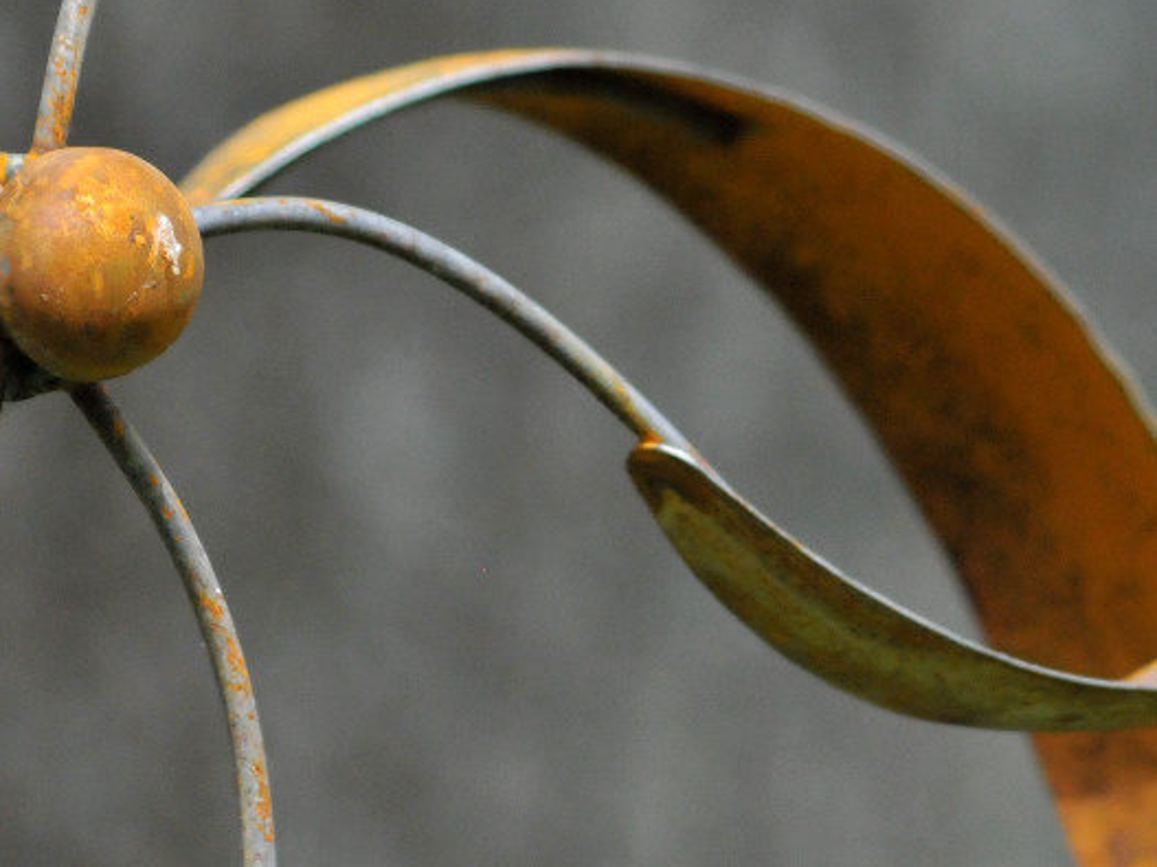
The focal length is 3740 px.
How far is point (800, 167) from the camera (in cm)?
79.0
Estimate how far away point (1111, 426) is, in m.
0.820
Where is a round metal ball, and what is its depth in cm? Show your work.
Pixel: (91, 262)
Opposite edges: (77, 148), (106, 378)
Span in pixels = √((106 − 77)² + (378 − 148)²) = 232 px
Physical span ≈ 3.7 cm
Depth = focal length × physical span ÷ span in pixels = 3740 × 3.7 ÷ 232 = 59.6 cm
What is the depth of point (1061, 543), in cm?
83.6
